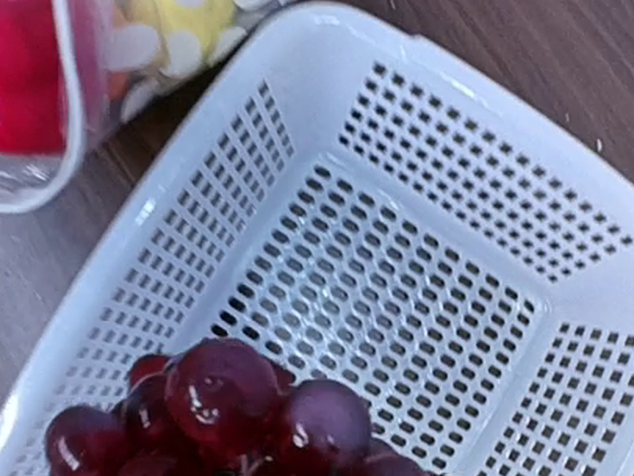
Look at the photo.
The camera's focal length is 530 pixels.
1. How far is point x=279, y=257 located from the grapes at x=232, y=426?
Close to 220 millimeters.
2. Work out how far the grapes at x=232, y=426 is from the camera's viewpoint.
I'd estimate 95 millimeters.
3. Which is more close to camera, point x=454, y=323 or point x=224, y=96?
That's point x=224, y=96.
4. Which is farther from the spot the photo was taken from, point x=190, y=273 or point x=279, y=257?
Point x=279, y=257 is deeper.
